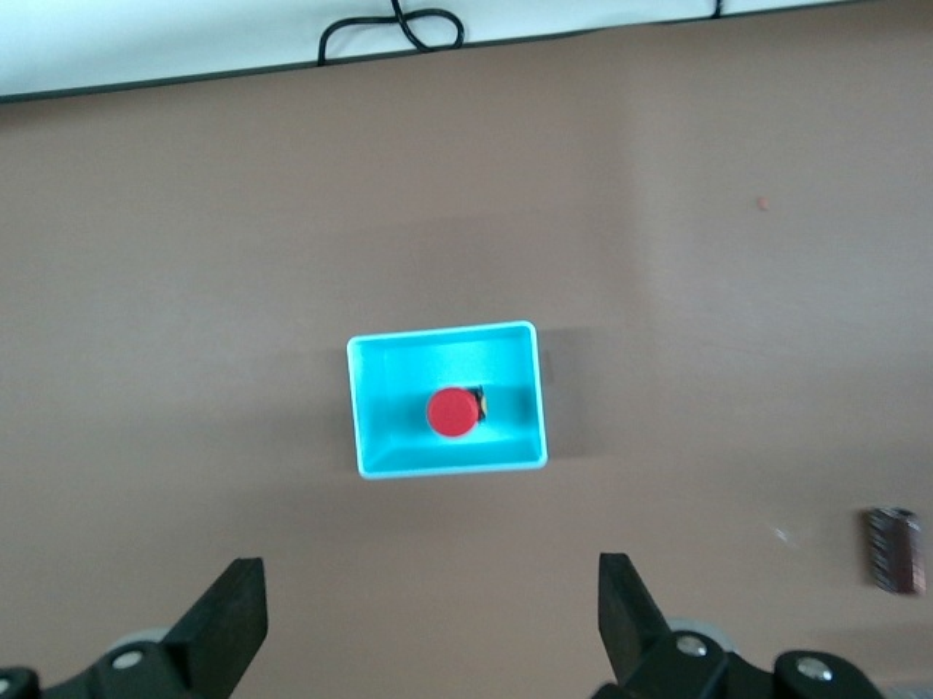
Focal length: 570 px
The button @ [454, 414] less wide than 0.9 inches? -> nope
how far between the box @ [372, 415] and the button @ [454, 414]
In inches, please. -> From the box @ [372, 415] to the button @ [454, 414] it is 3.2 inches.
